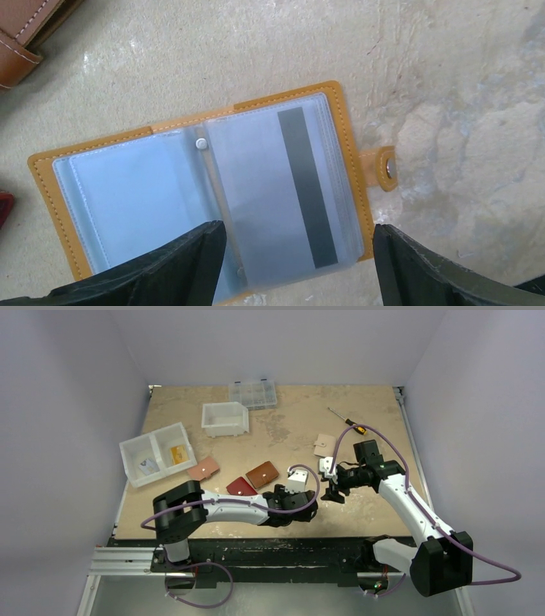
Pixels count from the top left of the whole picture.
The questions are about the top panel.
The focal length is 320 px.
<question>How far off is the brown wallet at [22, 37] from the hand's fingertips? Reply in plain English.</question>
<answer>Distance from the fingertips to the brown wallet at [22, 37]: 145 mm.</answer>
